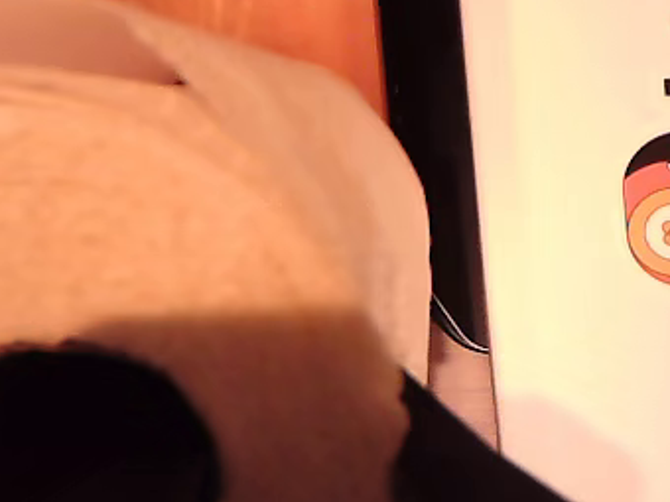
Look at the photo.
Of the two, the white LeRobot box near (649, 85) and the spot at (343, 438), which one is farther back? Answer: The white LeRobot box near (649, 85) is the more distant one.
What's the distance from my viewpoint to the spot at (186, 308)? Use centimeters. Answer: 9 cm or so.
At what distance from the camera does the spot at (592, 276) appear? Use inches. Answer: I'd say 12 in.
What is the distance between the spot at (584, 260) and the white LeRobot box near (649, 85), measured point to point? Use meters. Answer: 0.06 m
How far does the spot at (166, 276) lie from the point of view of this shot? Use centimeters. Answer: Depth: 9 cm.
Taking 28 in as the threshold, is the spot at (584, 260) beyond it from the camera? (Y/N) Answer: N
